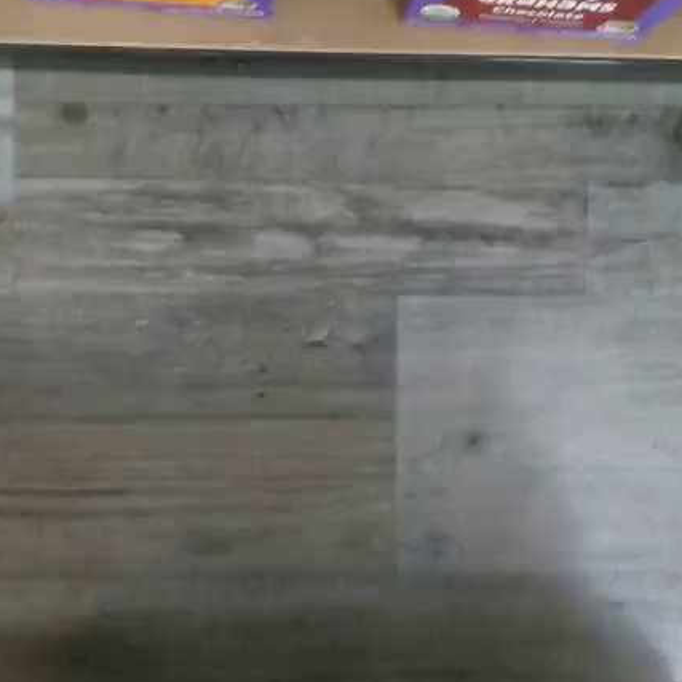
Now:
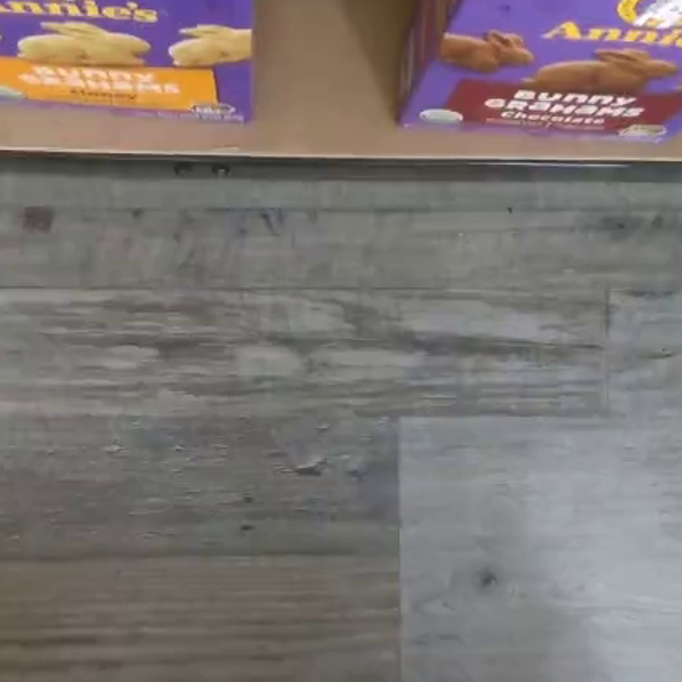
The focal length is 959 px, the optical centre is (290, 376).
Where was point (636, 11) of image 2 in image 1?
out of view
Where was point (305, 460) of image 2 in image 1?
[314, 335]
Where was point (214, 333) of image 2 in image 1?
[232, 219]
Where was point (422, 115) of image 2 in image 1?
[423, 11]
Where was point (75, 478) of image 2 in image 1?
[109, 348]
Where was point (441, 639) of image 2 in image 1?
[433, 493]
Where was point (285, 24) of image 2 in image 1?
out of view
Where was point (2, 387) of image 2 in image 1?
[42, 266]
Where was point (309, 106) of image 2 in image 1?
[320, 5]
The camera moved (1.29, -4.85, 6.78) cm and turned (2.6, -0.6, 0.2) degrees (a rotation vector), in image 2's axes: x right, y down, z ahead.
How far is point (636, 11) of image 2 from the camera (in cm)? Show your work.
Same point in image 1: out of view, so can't triangulate
Depth by eye ≈ 33.8 cm
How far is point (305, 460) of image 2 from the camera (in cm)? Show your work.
Same point in image 1: (314, 335)
Lens distortion: small
Corrected for the turn = (314, 335) rotated by (-2.6, 0.6, -0.2) degrees = (324, 378)
Parallax in y = 378 - 460 = -82 px
Pixels from centre = 378 - 376 = 2 px
Depth = (focal length · move down - pixels from centre · move ahead) / parallax = (959 · (-4.85) - 2 · 6.78) / (-82) = (-4651.15 - 13.56) / (-82) = -4664.71 / (-82) = 56.9 cm
